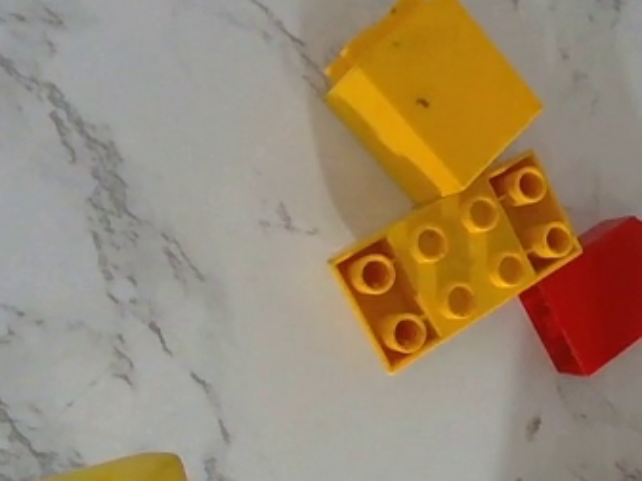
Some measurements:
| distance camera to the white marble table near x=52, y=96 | 18.6 cm |
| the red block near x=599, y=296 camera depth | 19.9 cm |
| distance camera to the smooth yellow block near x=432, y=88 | 17.5 cm |
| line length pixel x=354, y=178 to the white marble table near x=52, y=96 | 7.5 cm |
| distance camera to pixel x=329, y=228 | 19.9 cm |
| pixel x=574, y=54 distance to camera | 22.1 cm |
